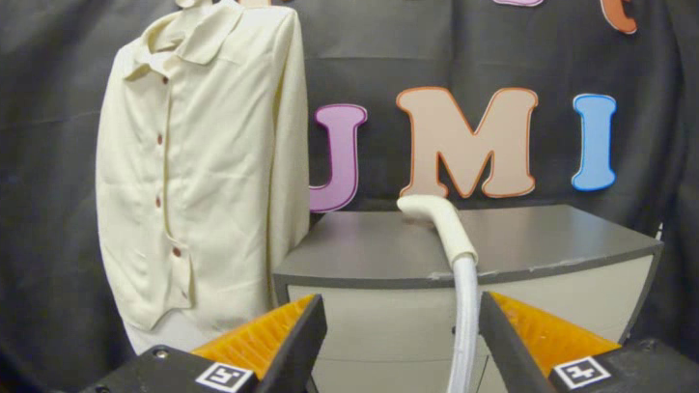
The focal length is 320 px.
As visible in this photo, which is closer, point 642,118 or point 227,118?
point 227,118

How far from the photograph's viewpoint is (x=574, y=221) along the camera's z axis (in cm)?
45.6

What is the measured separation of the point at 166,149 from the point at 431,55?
62.2cm

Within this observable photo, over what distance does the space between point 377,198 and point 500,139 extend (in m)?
0.349

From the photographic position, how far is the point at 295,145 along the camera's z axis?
430mm

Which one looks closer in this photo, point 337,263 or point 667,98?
point 337,263

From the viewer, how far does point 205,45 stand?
1.268 ft

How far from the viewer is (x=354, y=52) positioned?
0.700m

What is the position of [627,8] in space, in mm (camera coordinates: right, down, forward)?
(833, -679, 514)

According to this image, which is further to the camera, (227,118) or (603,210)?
(603,210)

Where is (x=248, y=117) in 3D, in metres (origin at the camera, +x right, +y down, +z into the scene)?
(-0.134, -0.113, 0.385)

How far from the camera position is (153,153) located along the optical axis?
0.417m

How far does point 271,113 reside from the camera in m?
0.400

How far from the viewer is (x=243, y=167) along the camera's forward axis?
0.389 metres

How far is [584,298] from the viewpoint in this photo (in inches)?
12.20

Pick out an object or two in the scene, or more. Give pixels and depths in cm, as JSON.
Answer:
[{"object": "bench", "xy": [557, 238], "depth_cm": 38.2}, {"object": "cream shirt", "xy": [200, 171], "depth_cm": 40.1}]

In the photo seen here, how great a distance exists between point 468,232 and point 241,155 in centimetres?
35.6

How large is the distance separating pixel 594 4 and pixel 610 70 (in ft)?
0.832
